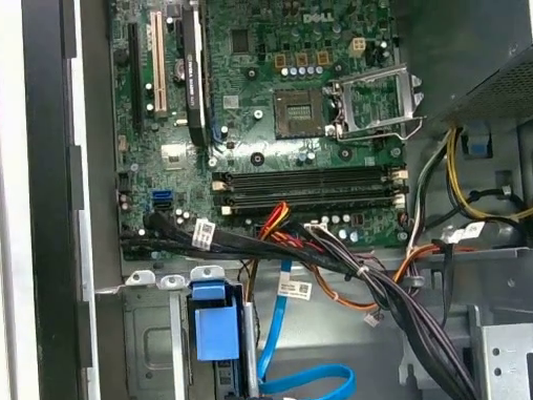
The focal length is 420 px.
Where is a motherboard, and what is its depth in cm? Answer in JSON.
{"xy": [230, 107], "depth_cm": 35.9}
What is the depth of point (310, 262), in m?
0.299
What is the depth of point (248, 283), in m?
0.306
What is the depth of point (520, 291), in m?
0.225
